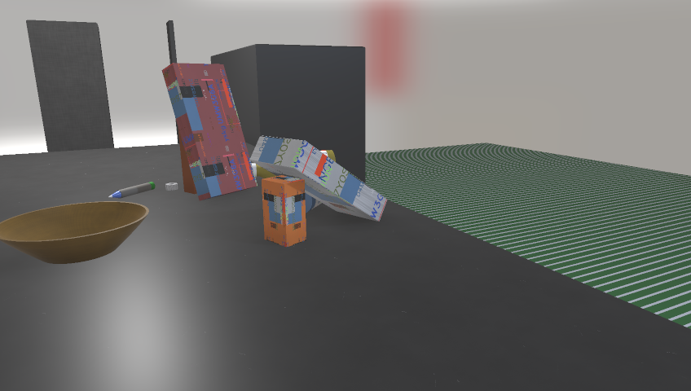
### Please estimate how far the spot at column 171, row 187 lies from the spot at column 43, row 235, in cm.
33.9

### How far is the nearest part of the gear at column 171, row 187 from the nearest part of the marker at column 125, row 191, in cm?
2.1

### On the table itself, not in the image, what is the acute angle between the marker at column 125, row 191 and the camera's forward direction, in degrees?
24

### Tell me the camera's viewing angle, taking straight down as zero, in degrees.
76

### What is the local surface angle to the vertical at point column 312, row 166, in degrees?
0

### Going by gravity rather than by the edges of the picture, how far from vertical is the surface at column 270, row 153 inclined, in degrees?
33

